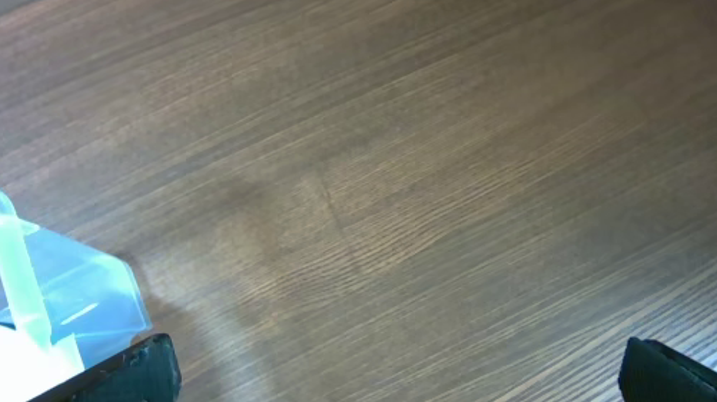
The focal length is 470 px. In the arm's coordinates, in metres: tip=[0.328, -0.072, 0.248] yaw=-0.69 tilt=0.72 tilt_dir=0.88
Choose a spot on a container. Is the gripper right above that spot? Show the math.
Container: at (40, 283)
Where the gripper would land: (410, 337)
Error right in the image ≈ -0.199 m
Error up in the image ≈ 0.026 m
Image right, in the arm's axes = (cos(yaw), sin(yaw)) = (cos(-0.69), sin(-0.69)) = (0.771, -0.637)
Image up, in the arm's axes = (-sin(yaw), cos(yaw)) = (0.637, 0.771)
Move = error right × image right + error up × image up = -0.199 × (0.771, -0.637) + 0.026 × (0.637, 0.771) = (-0.137, 0.147) m
New position = tip + move = (0.328, -0.072) + (-0.137, 0.147) = (0.191, 0.075) m
Length of the move = √((-0.137)² + 0.147²) = 0.201 m
Lined up (within 0.02 m)? 0.201 ≥ 0.02, so no
